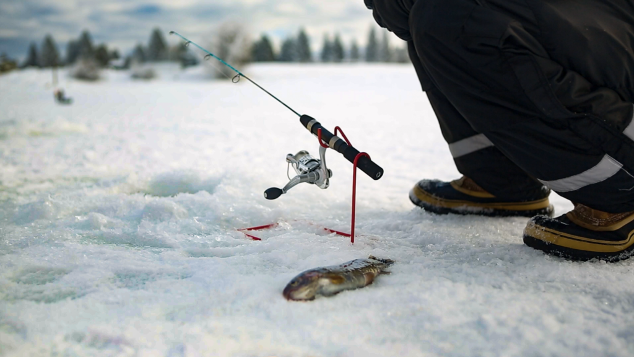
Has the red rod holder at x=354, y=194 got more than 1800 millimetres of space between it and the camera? No
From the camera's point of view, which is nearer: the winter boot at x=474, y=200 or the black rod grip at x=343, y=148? The black rod grip
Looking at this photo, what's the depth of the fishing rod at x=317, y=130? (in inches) 46.8 inches
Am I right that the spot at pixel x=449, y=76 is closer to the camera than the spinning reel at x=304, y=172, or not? Yes
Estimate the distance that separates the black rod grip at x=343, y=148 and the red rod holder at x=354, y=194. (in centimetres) 9.2 centimetres
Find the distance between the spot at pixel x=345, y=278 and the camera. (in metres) 0.945 metres
